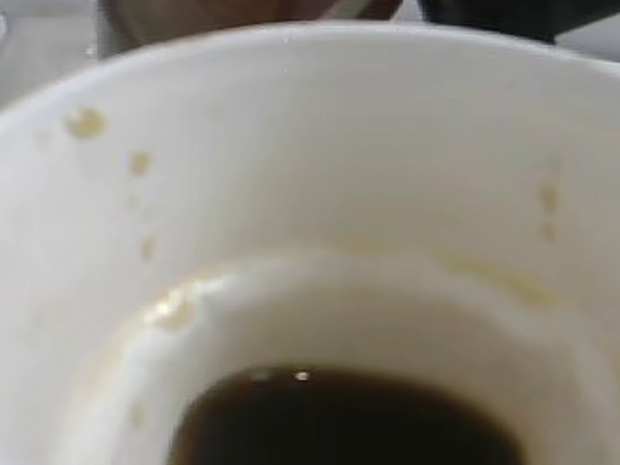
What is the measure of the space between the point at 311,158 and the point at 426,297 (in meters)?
0.021

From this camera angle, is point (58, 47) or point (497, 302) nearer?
point (497, 302)

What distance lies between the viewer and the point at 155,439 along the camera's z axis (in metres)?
0.094

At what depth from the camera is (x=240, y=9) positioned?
133mm

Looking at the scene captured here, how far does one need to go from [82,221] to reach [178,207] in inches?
0.45

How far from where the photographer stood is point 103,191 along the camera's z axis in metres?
0.085

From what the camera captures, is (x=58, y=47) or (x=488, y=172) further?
(x=58, y=47)

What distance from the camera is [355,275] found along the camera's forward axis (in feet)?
0.334

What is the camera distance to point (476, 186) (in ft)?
0.311

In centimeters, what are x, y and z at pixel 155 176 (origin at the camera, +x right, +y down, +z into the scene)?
(-1.6, -0.6, 8.9)

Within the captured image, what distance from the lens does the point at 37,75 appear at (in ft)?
0.829

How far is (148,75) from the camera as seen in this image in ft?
0.282

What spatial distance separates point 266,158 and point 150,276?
0.018 metres

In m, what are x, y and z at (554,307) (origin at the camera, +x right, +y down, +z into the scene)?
(0.027, 0.008, 0.094)

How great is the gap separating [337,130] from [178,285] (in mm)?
25

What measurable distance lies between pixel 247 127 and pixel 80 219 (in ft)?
0.067

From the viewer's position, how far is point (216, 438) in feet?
0.320

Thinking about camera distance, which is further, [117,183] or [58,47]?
[58,47]

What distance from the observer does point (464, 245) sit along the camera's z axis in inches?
3.84

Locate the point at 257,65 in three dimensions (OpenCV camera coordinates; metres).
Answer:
(-0.005, -0.018, 0.090)
